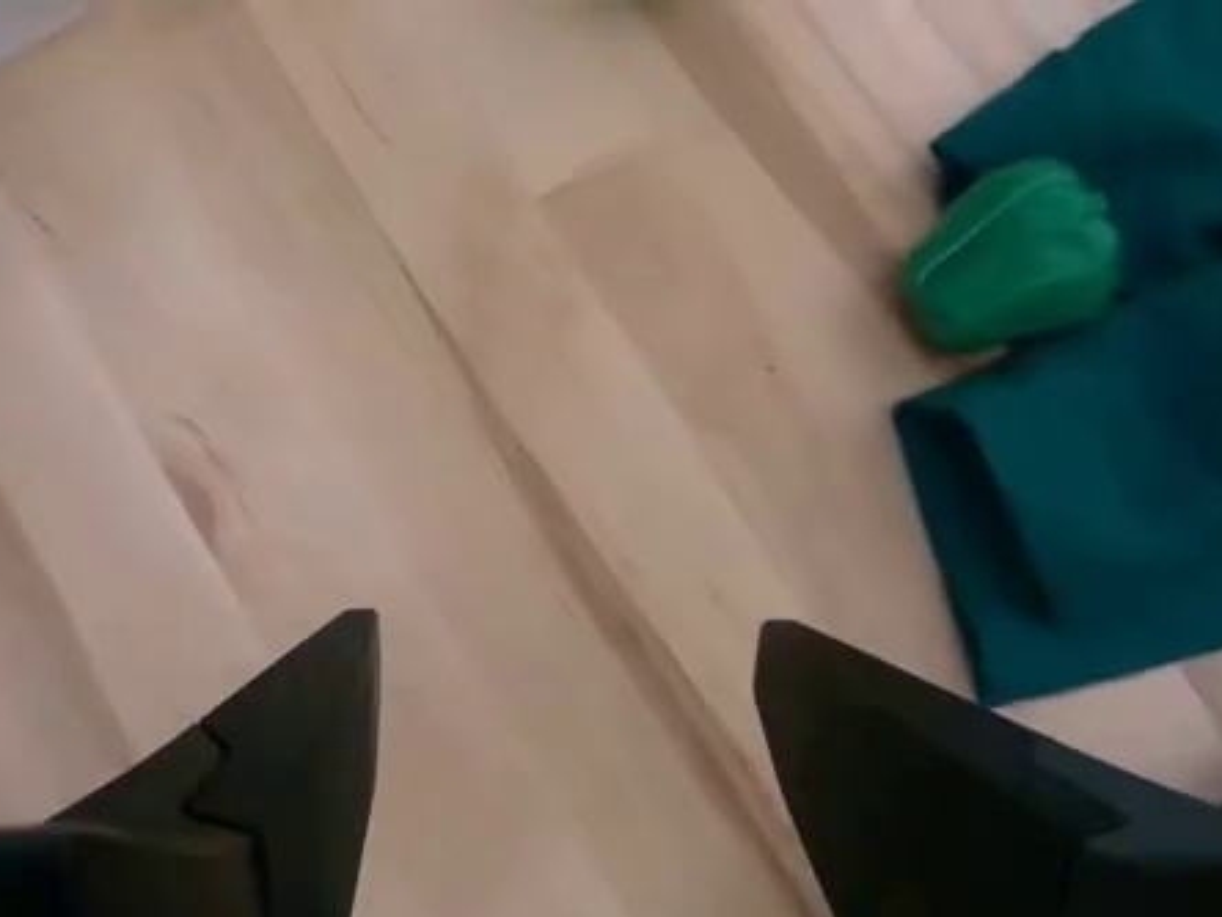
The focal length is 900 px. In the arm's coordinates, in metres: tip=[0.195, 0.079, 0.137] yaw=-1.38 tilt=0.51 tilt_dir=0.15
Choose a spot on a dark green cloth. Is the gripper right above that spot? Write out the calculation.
Dark green cloth: at (1135, 466)
Going straight down, the gripper lands at: (503, 649)
Gap right in the picture ≈ 0.179 m
Gap up in the picture ≈ 0.052 m
Picture right, in the arm's axes = (cos(yaw), sin(yaw)) = (cos(-1.38), sin(-1.38)) = (0.190, -0.982)
Picture up, in the arm's axes = (-sin(yaw), cos(yaw)) = (0.982, 0.190)
Move = gap right × picture right + gap up × picture up = 0.179 × (0.190, -0.982) + 0.052 × (0.982, 0.190) = (0.085, -0.166) m
Target = tip + move = (0.195, 0.079) + (0.085, -0.166) = (0.280, -0.087) m
Length of the move = √(0.085² + (-0.166)²) = 0.186 m
Lined up (within 0.02 m)? 0.186 ≥ 0.02, so no
